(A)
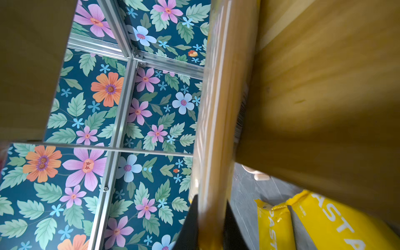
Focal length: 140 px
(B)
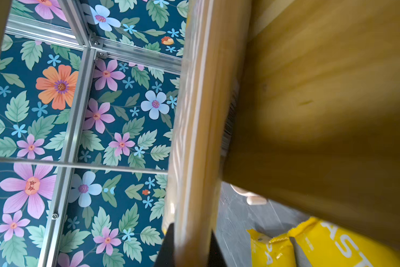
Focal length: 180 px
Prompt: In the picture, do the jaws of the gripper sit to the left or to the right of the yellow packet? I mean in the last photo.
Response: left

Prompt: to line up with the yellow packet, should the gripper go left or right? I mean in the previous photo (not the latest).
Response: right

